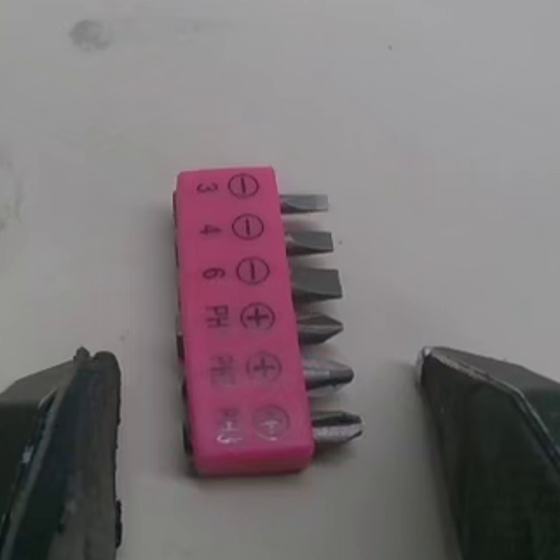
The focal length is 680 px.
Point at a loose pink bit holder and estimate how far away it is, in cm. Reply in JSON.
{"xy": [243, 321], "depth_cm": 9.6}
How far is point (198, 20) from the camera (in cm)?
14.1
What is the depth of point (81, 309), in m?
0.109
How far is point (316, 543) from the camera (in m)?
0.093
